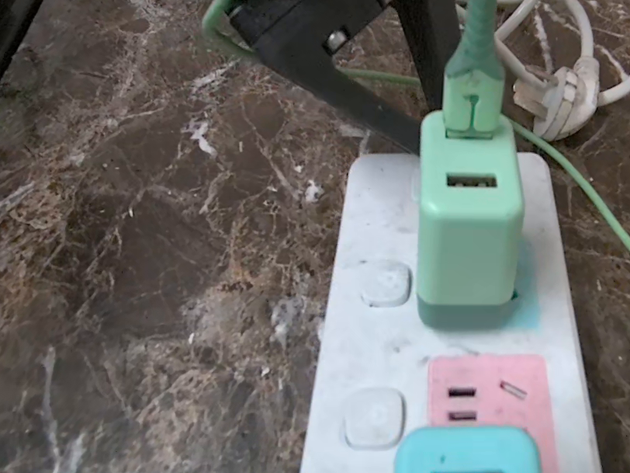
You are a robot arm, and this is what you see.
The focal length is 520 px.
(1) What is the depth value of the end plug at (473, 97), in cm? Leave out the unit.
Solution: 12.4
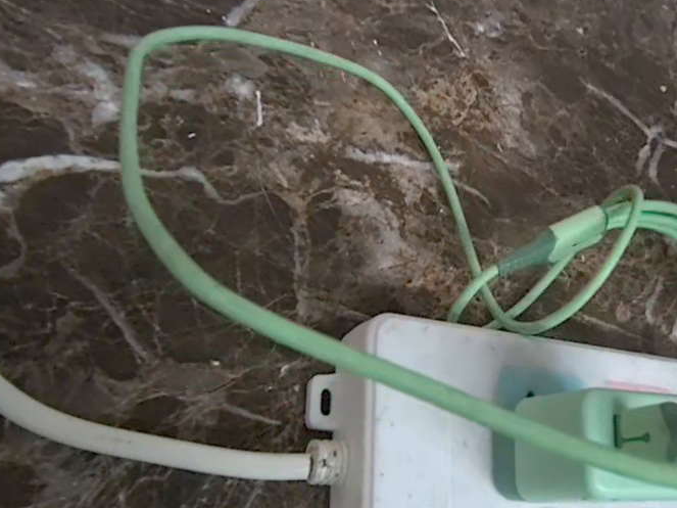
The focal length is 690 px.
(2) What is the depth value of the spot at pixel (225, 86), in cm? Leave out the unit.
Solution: 24.0
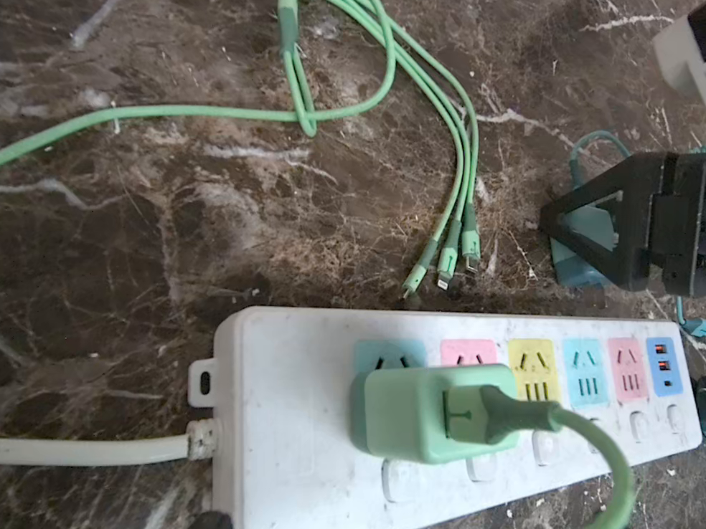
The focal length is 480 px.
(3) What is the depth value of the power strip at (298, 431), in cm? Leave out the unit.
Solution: 16.5
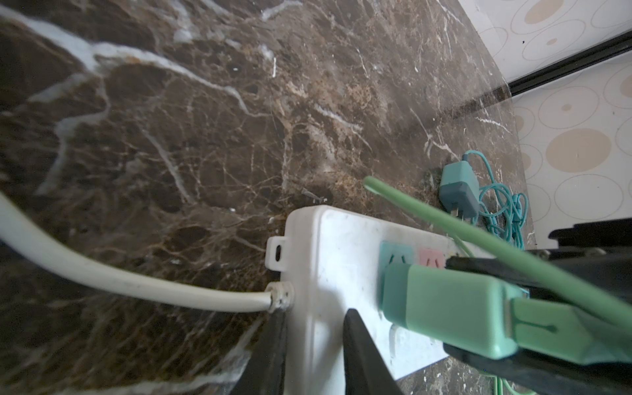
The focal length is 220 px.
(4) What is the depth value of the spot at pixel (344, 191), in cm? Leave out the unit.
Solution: 15.3
